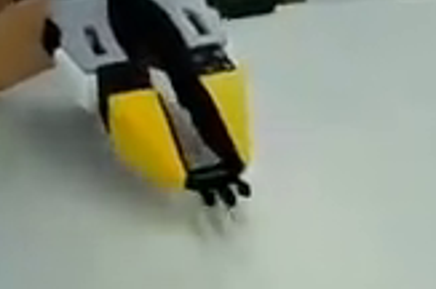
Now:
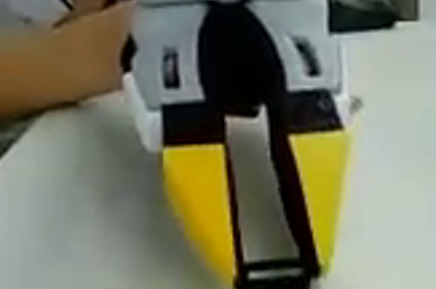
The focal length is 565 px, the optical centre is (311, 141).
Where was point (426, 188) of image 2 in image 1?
[303, 155]
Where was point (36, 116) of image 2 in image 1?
out of view
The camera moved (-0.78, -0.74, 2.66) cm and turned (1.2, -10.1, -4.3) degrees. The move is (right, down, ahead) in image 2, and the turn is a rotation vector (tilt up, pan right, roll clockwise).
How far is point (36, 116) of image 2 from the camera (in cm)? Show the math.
Match in image 1: out of view, so can't triangulate
Depth by eye ≈ 39.8 cm
